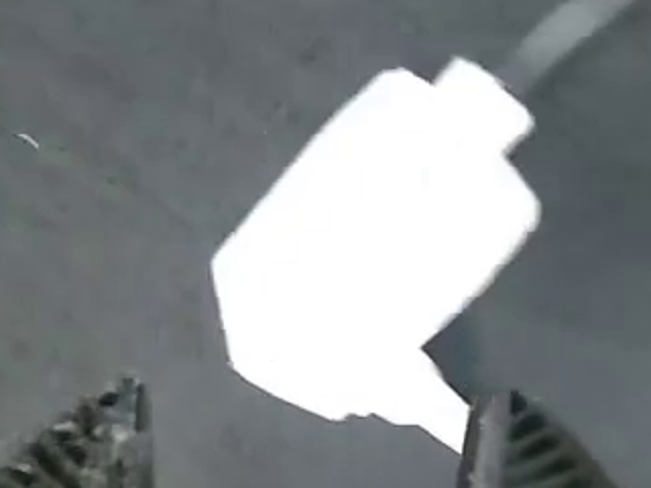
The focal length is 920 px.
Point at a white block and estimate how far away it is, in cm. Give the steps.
Location: (367, 247)
Edges: (265, 193), (497, 274)
Size in pixels = √((497 − 265)² + (274 − 193)²) = 246 px
Physical size ≈ 4.4 cm
Depth = focal length × physical size ÷ size in pixels = 920 × 4.4 ÷ 246 = 16.5 cm
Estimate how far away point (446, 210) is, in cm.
15.7
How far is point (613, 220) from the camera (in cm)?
15.8
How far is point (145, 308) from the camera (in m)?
0.173
